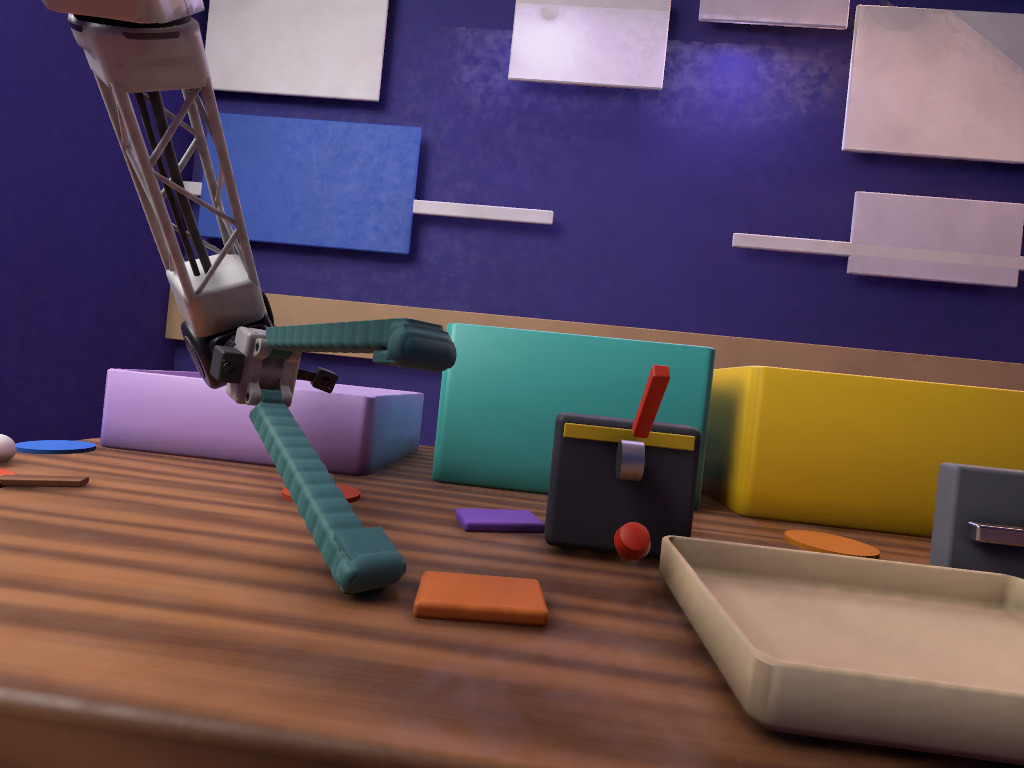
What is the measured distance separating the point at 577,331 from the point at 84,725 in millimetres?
2088

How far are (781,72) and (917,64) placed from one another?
0.510 metres

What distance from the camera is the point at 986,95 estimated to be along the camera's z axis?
7.014 feet

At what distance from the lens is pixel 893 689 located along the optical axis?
25.0 centimetres

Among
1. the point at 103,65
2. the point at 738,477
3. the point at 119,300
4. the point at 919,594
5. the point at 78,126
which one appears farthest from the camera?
the point at 119,300

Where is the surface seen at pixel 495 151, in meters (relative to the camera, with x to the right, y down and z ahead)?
(-0.072, -1.020, 2.332)

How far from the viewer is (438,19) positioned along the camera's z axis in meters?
2.350

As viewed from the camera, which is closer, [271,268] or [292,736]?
[292,736]

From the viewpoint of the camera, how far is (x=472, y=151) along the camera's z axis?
92.07 inches

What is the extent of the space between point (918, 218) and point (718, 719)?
257.3 cm

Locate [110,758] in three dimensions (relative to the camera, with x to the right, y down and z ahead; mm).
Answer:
(-175, 163, 231)

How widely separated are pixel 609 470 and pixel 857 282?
88.87 inches

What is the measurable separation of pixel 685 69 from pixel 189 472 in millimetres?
2456

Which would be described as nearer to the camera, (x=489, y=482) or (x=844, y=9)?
(x=489, y=482)

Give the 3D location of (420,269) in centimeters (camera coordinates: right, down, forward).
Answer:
(-40.5, -50.6, 235.1)

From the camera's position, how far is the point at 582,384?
0.776 meters

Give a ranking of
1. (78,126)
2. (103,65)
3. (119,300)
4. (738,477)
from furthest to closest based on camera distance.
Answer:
(119,300) > (78,126) > (738,477) > (103,65)

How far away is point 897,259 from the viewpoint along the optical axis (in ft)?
7.077

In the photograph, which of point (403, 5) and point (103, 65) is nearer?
point (103, 65)

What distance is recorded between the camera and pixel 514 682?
286 millimetres

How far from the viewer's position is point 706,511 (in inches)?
30.82

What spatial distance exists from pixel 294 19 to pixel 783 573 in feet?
9.218

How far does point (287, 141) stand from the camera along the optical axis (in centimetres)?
230.9
